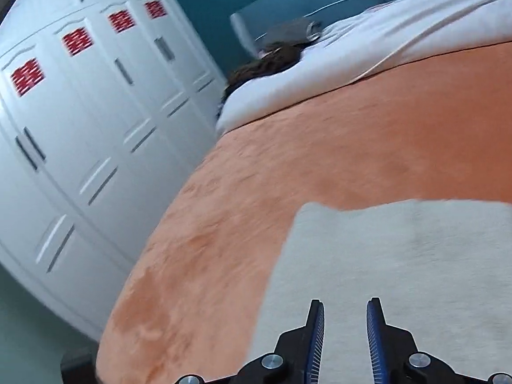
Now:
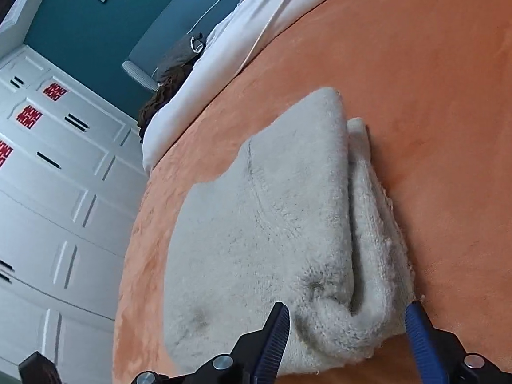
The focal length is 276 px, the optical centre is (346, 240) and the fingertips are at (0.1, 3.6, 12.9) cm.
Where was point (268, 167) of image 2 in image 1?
[443, 253]
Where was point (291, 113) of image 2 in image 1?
[475, 210]
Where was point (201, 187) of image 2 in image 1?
[324, 213]
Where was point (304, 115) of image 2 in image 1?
[494, 223]
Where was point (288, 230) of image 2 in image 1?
[469, 337]
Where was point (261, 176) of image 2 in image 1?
[432, 258]
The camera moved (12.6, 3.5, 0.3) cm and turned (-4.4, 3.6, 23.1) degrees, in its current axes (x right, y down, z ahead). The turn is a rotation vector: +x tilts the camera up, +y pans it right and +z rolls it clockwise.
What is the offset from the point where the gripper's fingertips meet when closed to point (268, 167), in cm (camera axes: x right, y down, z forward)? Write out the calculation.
Match in image 1: (443, 253)
Lens distortion: small
With the camera's turn undone = (443, 253) rotated by (4.4, -3.6, -23.1) degrees = (418, 197)
Shift in x = 418 - 268 = 150 px
Pixels from centre = 418 - 346 = 72 px
Depth = (focal length * move right - pixels from centre * move ahead) / shift = (276 * 12.6 - 72 * 0.3) / 150 = (3477.6 - 21.6) / 150 = 3456 / 150 = 23.0 cm
Right of the camera ≈ -6.9 cm
Down from the camera ≈ -6.5 cm
From the fingertips = (right, down, depth) - fingertips = (-6.9, -6.5, 23.0) - (0.1, 3.6, 12.9) = (-7.0, -10.1, 10.1) cm
Between the fingers? no
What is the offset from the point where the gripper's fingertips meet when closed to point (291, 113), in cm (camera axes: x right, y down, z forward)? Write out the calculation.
Match in image 1: (475, 210)
Lens distortion: too large to triangulate
Estimated depth ≈ 23.7 cm
Right of the camera ≈ -5.2 cm
Down from the camera ≈ -12.0 cm
From the fingertips = (right, down, depth) - fingertips = (-5.2, -12.0, 23.7) - (0.1, 3.6, 12.9) = (-5.3, -15.6, 10.8) cm
Between the fingers? no
